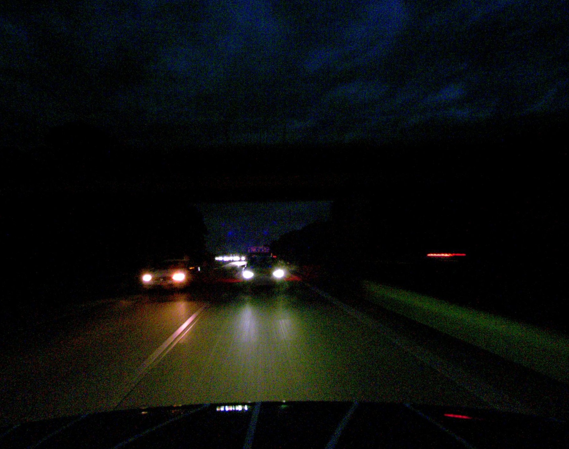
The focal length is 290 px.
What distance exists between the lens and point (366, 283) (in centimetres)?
933

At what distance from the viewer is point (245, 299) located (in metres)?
10.2

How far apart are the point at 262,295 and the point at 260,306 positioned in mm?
2118

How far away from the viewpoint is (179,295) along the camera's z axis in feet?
39.0

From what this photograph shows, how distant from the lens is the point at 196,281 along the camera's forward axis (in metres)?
14.6

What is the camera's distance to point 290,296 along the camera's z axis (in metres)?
10.6

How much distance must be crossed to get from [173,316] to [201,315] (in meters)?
0.77

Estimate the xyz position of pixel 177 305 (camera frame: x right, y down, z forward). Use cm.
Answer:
(-357, 269, 918)

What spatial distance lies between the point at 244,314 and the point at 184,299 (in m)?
3.76

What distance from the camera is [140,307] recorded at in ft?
29.9

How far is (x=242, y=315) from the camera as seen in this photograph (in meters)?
7.62

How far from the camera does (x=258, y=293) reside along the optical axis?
11.4m

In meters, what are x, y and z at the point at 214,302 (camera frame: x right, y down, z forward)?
(-2.44, 2.71, 9.77)

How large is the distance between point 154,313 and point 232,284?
7870 mm

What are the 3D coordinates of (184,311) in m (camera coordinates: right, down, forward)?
(-2.95, 2.57, 8.15)

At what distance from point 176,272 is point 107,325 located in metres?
6.30

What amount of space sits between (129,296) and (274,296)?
6.46 metres

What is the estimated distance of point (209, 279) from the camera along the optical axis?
19.1m
